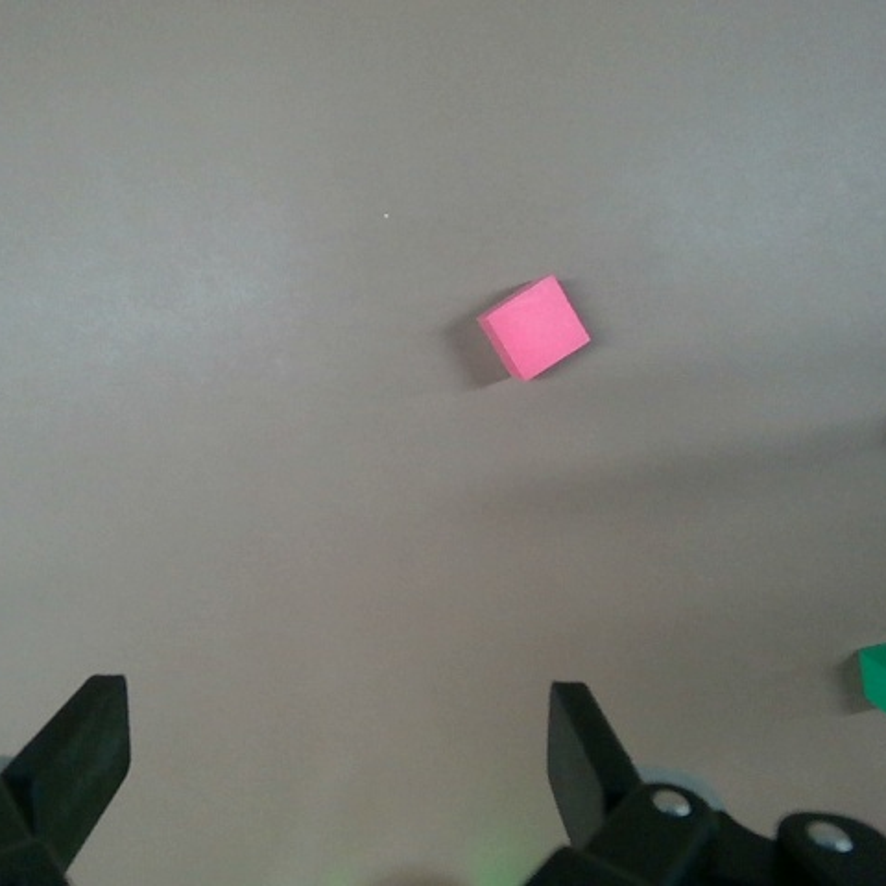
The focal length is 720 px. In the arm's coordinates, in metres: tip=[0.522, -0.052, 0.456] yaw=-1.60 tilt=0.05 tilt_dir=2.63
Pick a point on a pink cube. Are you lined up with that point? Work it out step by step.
Pink cube: pixel (536, 331)
Where the gripper would land: (384, 453)
Offset right in the image ≈ 0.118 m
Offset up in the image ≈ 0.100 m
Image right, in the arm's axes = (cos(yaw), sin(yaw)) = (cos(-1.60), sin(-1.60)) = (-0.029, -1.000)
Image up, in the arm's axes = (-sin(yaw), cos(yaw)) = (1.000, -0.029)
Move = offset right * image right + offset up * image up = 0.118 * (-0.029, -1.000) + 0.100 * (1.000, -0.029) = (0.097, -0.121) m
New position = tip + move = (0.522, -0.052) + (0.097, -0.121) = (0.619, -0.173) m
Distance to move = sqrt(0.097^2 + (-0.121)^2) = 0.155 m
Lined up (within 0.02 m)? 0.155 >= 0.02, so no
